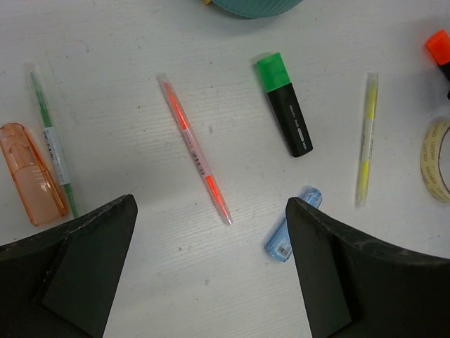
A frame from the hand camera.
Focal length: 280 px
<question>How far should I advance the hand so its fingertips are level with the orange-capped highlighter at pixel (41, 198)? (Unit: centimeters) Number only.</question>
<answer>4.0</answer>
<question>Estimate how far the orange cap at pixel (438, 45) sits to the left or right of the gripper tips. (Unit: centimeters) Number only. Use signs: + is right.</question>
<answer>+26.6</answer>
<question>is it lined up with the green cap at pixel (272, 70) within 3 centimeters or not</question>
<answer>No</answer>
<question>Robot self-check: advance 4.4 centimeters in gripper direction; still short of the thin green pencil at pixel (53, 144)?</question>
<answer>Yes</answer>
<question>How far must the end effector move forward until its tips are level with the orange cap at pixel (438, 45)? (Unit: centimeters) Number only.</question>
<answer>24.6</answer>
<question>Could you work out how far sideways the hand must move to line up with the thin green pencil at pixel (53, 144)? (Unit: centimeters) Number only. Count right as positive.</question>
<answer>-13.4</answer>
<question>Would the hand remain short of the green cap at pixel (272, 70) following a 8 centimeters forward move along its axis?</question>
<answer>Yes</answer>
